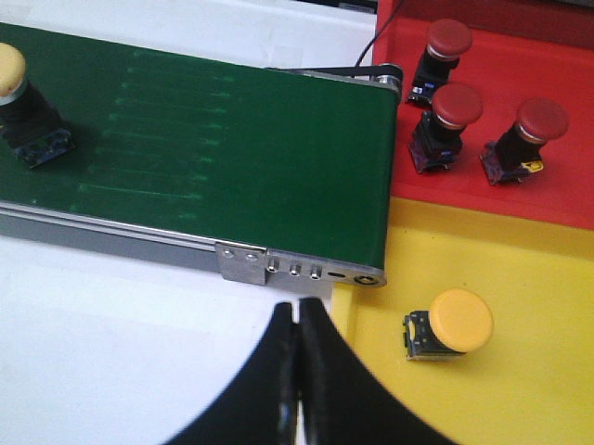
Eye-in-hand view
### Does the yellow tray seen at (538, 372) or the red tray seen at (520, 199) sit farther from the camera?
The red tray, I'd say.

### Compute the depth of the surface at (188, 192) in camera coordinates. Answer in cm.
That's 30.8 cm.

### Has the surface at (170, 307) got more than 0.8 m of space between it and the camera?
no

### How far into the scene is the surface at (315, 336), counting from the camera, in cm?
I'd say 9.2 cm.

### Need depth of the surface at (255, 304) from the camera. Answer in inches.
About 13.8 in.

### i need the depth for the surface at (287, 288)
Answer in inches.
Roughly 14.0 in from the viewpoint.

